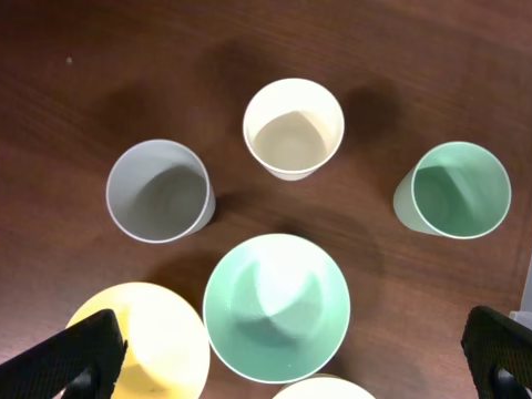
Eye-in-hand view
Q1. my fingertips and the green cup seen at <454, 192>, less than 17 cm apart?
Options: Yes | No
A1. No

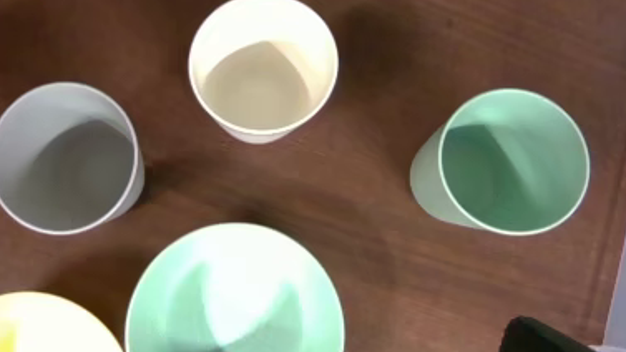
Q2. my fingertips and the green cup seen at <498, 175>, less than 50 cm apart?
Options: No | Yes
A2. Yes

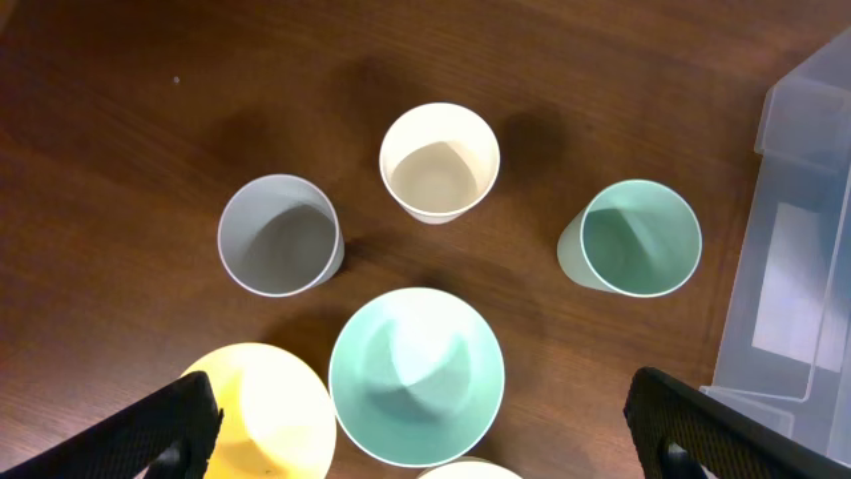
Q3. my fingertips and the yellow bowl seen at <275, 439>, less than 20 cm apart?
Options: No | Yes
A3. No

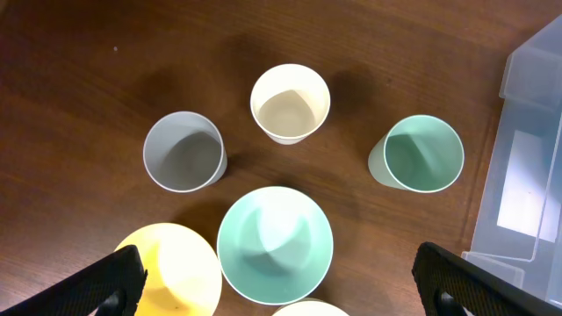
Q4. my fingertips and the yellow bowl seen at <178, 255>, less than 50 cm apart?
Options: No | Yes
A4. Yes

